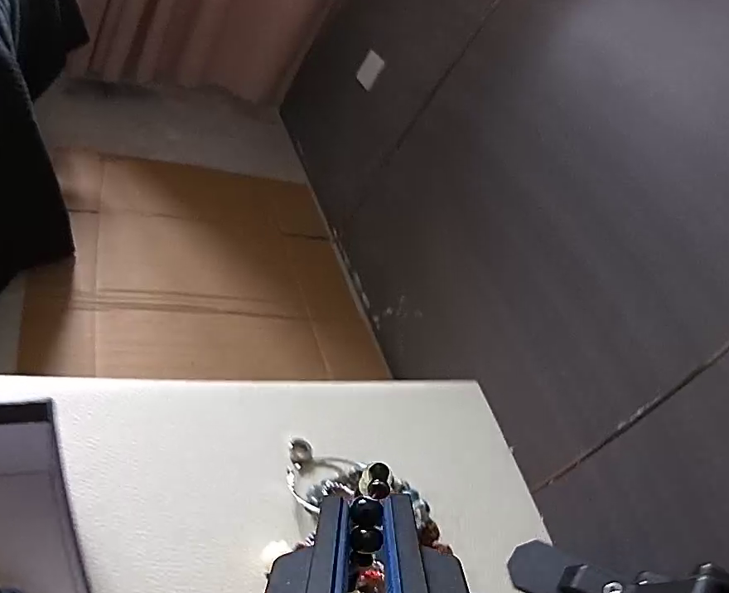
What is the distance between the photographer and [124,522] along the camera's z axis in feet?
0.625

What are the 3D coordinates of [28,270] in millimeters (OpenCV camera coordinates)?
(-585, -67, 756)

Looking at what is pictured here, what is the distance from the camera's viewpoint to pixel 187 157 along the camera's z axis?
47.52 inches

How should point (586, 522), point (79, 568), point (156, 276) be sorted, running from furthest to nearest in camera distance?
1. point (156, 276)
2. point (586, 522)
3. point (79, 568)

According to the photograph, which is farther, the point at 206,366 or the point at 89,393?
the point at 206,366

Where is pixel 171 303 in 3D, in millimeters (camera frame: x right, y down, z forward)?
(-343, 6, 864)

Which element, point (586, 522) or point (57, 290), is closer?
point (586, 522)

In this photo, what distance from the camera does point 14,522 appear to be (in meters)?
0.160

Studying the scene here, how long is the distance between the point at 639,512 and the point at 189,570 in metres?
0.587

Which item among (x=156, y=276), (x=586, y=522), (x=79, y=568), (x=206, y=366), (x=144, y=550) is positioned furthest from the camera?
(x=156, y=276)

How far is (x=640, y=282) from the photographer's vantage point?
602mm

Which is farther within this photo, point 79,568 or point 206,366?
point 206,366

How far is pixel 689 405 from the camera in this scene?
523 millimetres

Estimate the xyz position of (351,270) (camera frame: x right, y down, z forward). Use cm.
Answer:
(-2.9, -5.9, 116.7)

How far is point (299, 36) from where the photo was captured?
1.383 metres

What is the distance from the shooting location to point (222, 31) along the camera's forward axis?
1.291m

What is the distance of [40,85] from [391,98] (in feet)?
2.492

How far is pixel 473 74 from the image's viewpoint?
0.902 metres

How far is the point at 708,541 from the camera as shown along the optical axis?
0.461m

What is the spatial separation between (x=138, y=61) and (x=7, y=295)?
2.792 feet

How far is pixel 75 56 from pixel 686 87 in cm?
139.9

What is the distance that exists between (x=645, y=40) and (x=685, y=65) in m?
0.082

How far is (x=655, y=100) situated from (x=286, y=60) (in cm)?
113.6
